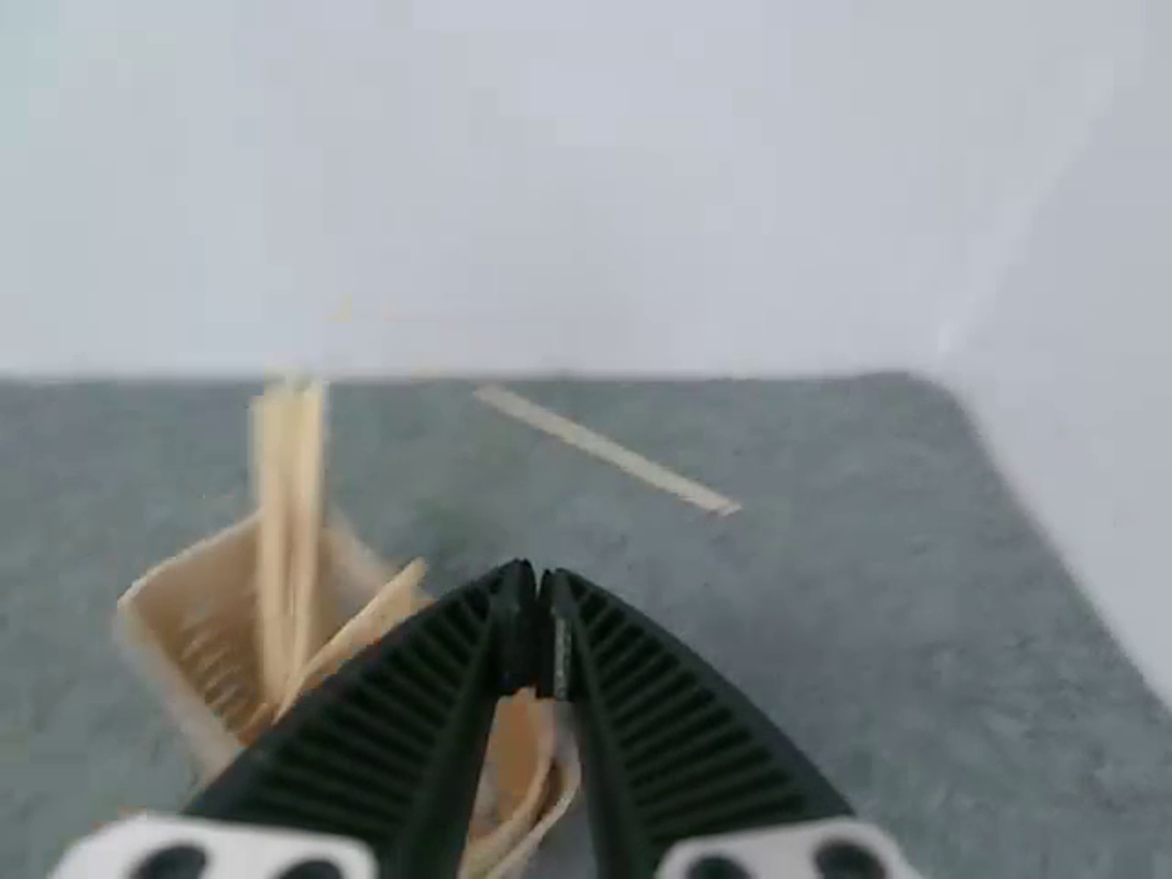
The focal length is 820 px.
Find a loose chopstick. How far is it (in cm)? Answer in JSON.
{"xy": [605, 449], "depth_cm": 57.3}
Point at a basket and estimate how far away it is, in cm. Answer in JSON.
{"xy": [184, 641], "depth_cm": 28.9}
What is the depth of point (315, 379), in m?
0.567
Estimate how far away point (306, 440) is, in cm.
27.9
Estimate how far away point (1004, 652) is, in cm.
51.0
